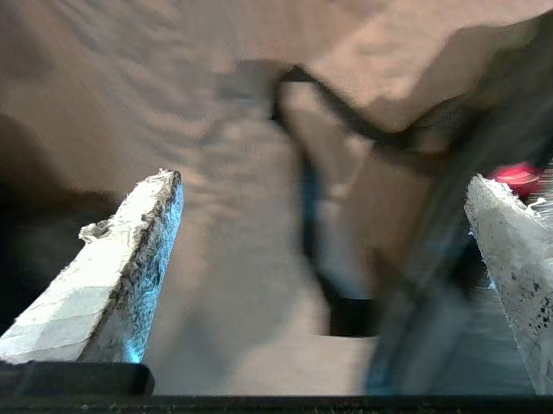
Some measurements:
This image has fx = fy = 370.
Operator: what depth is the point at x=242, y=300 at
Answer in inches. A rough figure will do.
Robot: 15 inches.
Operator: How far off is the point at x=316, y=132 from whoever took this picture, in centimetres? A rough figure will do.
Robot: That's 31 centimetres.
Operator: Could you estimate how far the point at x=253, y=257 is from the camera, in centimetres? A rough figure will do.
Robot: About 36 centimetres.
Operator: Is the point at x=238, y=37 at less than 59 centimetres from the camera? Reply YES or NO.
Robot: YES
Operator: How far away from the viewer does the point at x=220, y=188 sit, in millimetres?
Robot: Estimated at 351 millimetres.
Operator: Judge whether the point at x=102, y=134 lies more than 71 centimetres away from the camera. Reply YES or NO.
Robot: NO
